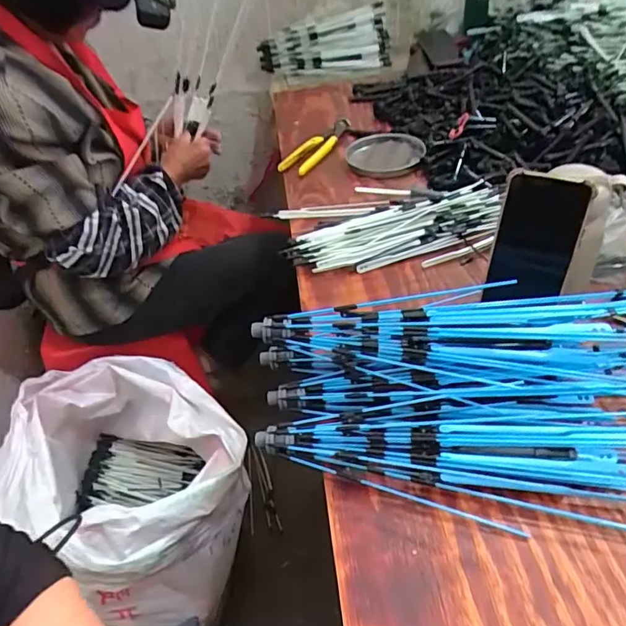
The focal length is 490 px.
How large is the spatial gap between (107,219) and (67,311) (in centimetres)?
20.4

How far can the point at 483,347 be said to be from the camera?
42.6 centimetres

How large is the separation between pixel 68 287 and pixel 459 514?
2.288 feet

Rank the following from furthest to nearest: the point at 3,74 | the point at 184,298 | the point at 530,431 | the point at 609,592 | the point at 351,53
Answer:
the point at 351,53, the point at 184,298, the point at 3,74, the point at 530,431, the point at 609,592

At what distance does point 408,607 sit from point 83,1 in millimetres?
710

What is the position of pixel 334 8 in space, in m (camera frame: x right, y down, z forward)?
(0.055, -0.769, 1.244)

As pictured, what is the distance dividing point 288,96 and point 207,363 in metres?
0.610

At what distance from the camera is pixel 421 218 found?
0.636 meters

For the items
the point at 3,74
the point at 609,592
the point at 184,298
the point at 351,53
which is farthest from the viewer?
the point at 351,53

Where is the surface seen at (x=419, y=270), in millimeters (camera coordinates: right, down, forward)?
(135, -53, 626)

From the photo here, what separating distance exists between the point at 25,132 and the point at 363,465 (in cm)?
57.9

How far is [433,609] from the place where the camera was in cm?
34.9

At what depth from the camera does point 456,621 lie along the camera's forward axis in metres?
0.342

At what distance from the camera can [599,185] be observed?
1.510ft

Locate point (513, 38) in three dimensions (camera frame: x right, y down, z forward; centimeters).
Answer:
(46.0, -62.9, 112.7)

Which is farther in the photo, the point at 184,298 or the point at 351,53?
the point at 351,53

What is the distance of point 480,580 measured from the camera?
0.359 metres

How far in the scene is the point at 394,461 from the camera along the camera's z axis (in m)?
0.411

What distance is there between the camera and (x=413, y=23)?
1337mm

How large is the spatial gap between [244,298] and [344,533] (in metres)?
0.613

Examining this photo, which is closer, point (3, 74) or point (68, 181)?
point (3, 74)

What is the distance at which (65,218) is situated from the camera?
2.303ft

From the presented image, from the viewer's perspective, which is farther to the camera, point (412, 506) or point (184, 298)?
point (184, 298)
